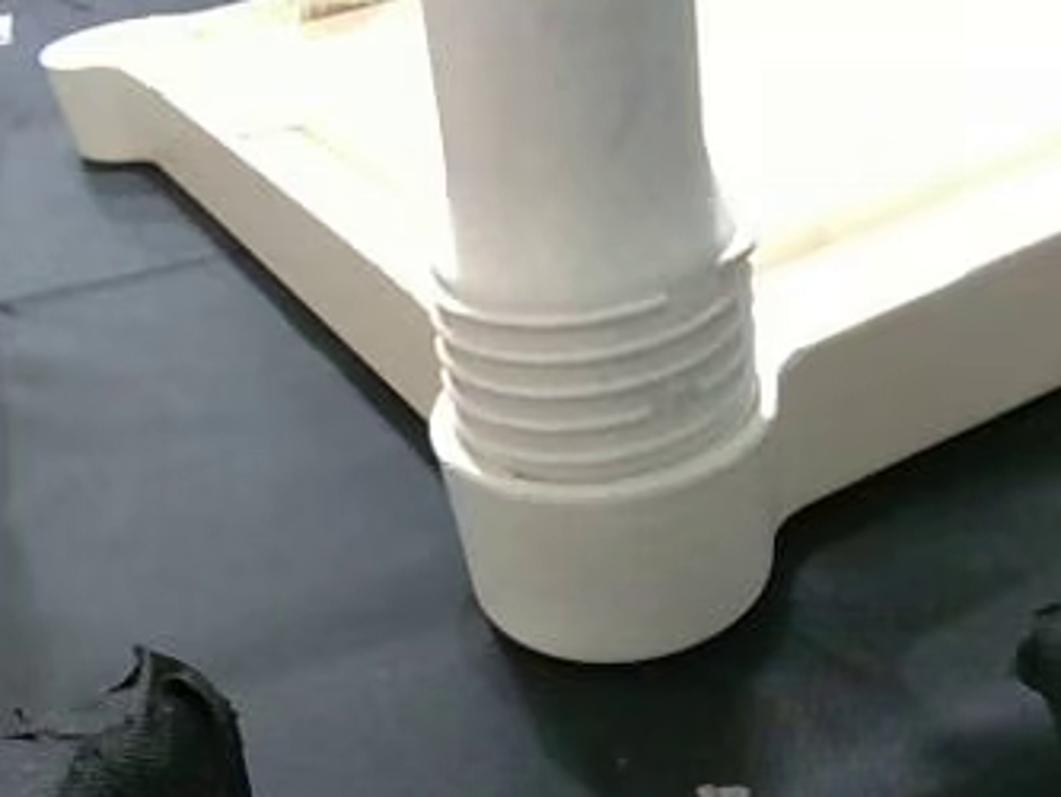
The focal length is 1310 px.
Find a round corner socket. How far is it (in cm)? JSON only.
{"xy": [638, 569], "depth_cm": 18.6}
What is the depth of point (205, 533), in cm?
25.0
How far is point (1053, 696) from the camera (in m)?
0.102
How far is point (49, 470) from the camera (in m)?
0.279
